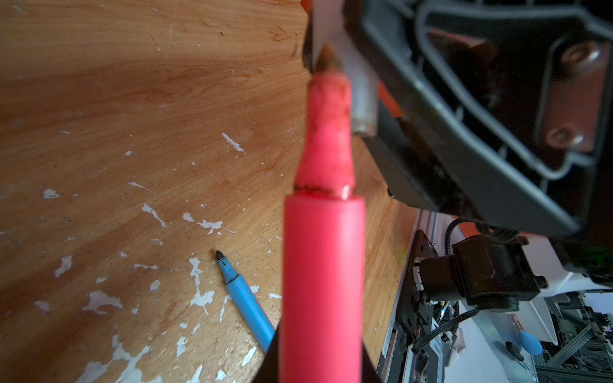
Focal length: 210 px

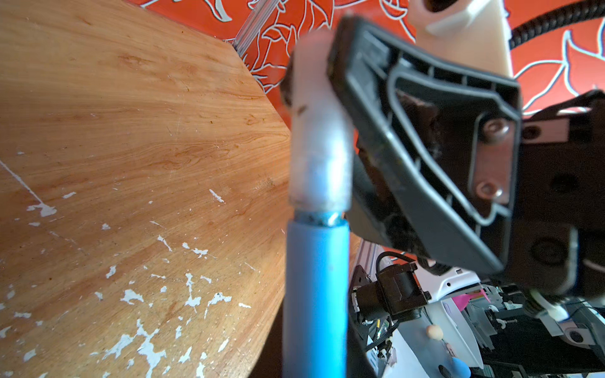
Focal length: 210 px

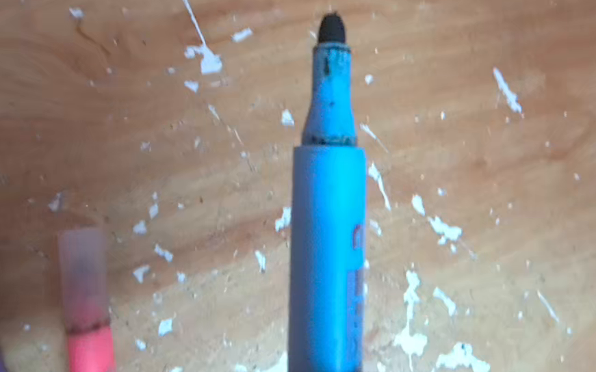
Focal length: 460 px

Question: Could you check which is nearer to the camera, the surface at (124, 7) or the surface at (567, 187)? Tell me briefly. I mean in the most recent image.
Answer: The surface at (124, 7), by the look of it.

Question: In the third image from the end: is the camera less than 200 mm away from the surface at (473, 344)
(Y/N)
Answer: N

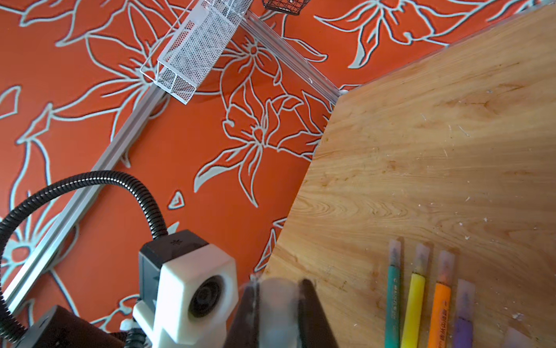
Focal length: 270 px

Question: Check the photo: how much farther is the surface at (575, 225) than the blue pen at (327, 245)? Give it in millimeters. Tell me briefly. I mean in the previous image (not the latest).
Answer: By about 190 mm.

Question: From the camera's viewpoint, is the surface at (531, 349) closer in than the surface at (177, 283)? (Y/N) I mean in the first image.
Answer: N

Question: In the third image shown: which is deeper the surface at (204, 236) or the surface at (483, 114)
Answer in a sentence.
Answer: The surface at (483, 114) is farther.

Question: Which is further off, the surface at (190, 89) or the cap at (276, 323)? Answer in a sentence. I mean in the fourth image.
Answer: The surface at (190, 89) is deeper.

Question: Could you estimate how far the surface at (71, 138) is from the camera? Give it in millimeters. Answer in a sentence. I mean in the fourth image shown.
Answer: The surface at (71, 138) sits about 548 mm away.

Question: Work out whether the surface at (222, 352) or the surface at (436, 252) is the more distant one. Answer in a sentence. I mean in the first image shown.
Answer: The surface at (436, 252) is further.

